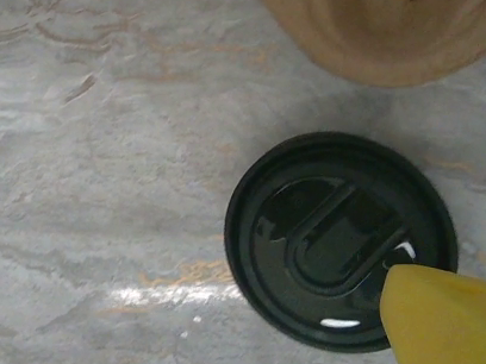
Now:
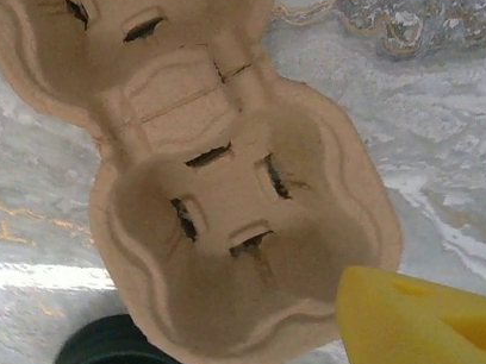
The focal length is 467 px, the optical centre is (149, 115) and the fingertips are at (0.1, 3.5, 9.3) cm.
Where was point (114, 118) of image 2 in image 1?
out of view
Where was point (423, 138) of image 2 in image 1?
out of view
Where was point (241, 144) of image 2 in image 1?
out of view
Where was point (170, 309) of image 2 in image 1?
[336, 23]
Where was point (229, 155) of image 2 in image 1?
out of view
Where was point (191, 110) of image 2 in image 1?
out of view
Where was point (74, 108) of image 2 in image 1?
out of view
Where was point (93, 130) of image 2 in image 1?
out of view
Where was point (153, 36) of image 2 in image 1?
out of view
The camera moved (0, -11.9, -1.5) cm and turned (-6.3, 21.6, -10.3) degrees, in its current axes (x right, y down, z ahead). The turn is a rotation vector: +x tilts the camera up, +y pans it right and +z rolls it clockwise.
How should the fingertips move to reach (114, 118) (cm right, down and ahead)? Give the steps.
In image 1: out of view, so can't triangulate
Depth by eye ≈ 17.7 cm
Right of the camera = (x - centre x) · depth / focal length = (114 - 149) · 17.7 / 467 = -1.3 cm
Down from the camera = (y - centre y) · depth / focal length = (118 - 115) · 17.7 / 467 = 0.1 cm
Offset = (right, down, depth) - fingertips = (-1.3, 0.1, 17.7) - (0.1, 3.5, 9.3) = (-1.4, -3.4, 8.4) cm
Between the fingers? no
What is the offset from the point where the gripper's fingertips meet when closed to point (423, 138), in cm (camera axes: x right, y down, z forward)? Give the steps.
In image 1: out of view, so can't triangulate
Depth by eye ≈ 23.2 cm
Right of the camera ≈ 13.8 cm
Down from the camera ≈ 1.1 cm
Offset = (right, down, depth) - fingertips = (13.8, 1.1, 23.2) - (0.1, 3.5, 9.3) = (13.7, -2.4, 13.9) cm
Between the fingers? no
